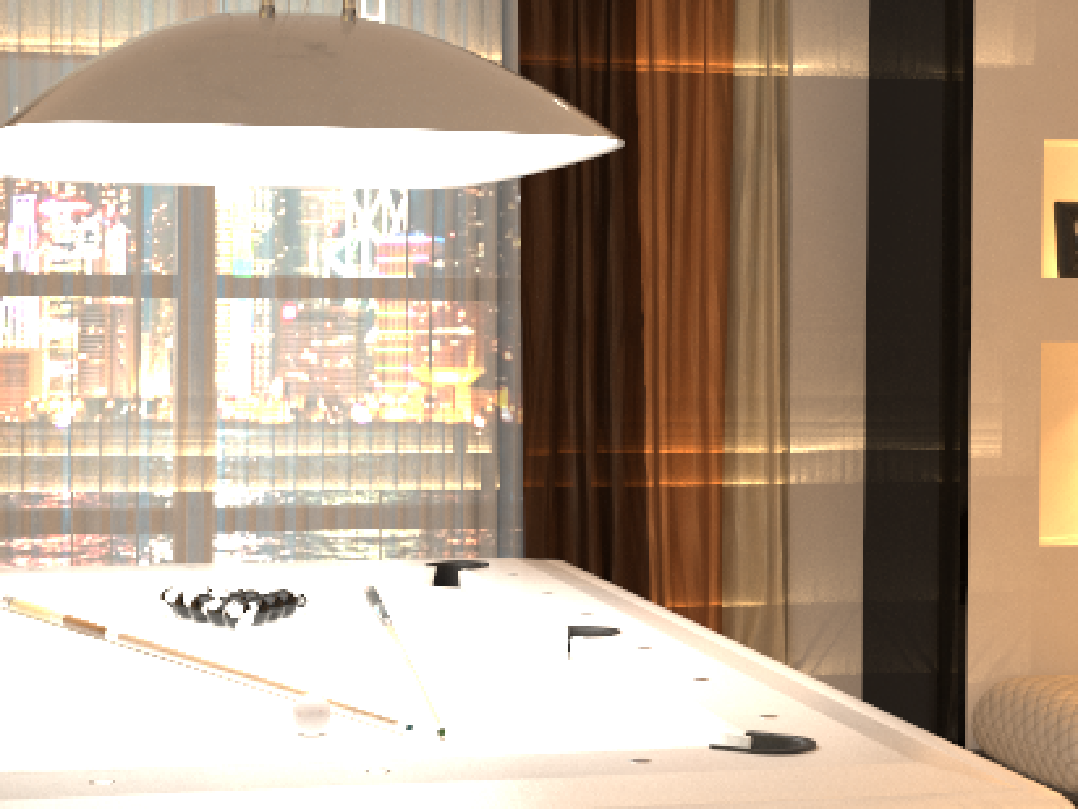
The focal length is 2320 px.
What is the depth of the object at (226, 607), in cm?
443.0
